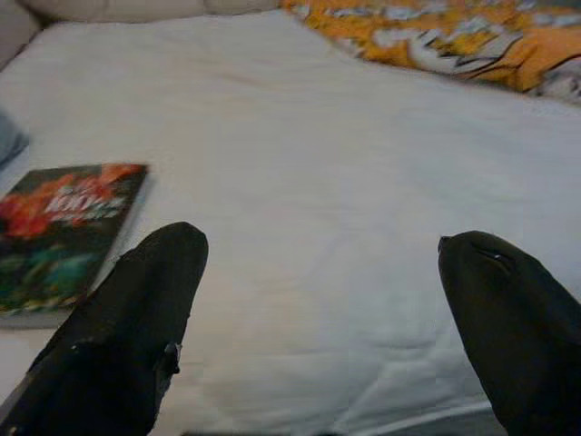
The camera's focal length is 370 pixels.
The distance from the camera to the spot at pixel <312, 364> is 30.0 cm.
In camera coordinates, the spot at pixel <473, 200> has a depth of 42.5 cm.
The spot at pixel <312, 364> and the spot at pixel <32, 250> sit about 27.0 cm from each other.
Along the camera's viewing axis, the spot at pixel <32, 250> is 33.5 cm out.
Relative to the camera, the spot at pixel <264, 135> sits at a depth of 53.3 cm.
